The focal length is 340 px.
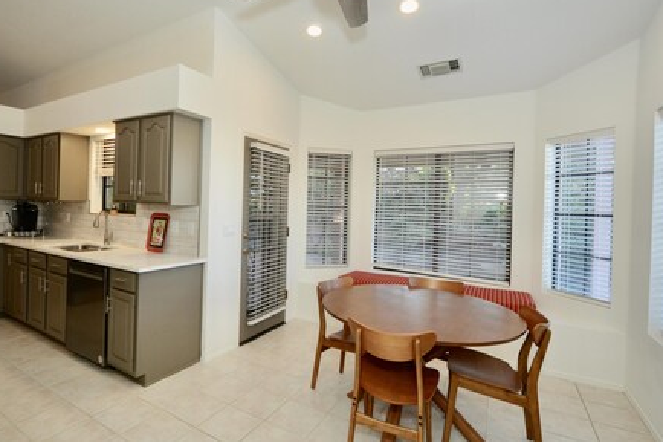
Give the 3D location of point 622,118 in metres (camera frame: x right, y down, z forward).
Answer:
(2.35, -0.86, 3.01)

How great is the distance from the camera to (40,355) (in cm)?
280

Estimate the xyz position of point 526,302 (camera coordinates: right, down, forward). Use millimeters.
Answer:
(1819, 759, 3480)

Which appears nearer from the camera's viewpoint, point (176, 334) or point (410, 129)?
point (176, 334)

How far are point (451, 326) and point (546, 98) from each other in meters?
2.77

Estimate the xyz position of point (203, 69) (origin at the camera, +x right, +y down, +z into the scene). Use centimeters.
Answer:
(-117, -137, 285)

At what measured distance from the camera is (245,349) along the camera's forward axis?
330 cm

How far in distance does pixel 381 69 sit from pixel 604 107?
1.95m

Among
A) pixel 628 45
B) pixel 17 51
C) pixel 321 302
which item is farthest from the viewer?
pixel 17 51

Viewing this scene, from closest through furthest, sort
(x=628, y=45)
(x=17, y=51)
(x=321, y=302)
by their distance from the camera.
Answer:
(x=321, y=302) < (x=628, y=45) < (x=17, y=51)

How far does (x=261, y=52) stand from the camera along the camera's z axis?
3391 mm

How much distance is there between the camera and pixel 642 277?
8.98 feet

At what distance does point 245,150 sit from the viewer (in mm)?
3284

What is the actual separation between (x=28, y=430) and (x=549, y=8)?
455cm

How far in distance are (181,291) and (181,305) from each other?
12cm

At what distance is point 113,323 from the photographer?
8.32 feet

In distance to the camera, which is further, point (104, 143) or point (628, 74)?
point (104, 143)

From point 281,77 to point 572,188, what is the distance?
10.4ft

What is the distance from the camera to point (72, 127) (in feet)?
10.7

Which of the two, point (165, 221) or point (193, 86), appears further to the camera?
point (165, 221)

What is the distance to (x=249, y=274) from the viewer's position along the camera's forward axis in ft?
11.3

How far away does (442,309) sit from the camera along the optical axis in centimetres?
239

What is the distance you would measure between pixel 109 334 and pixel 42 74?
3.88m
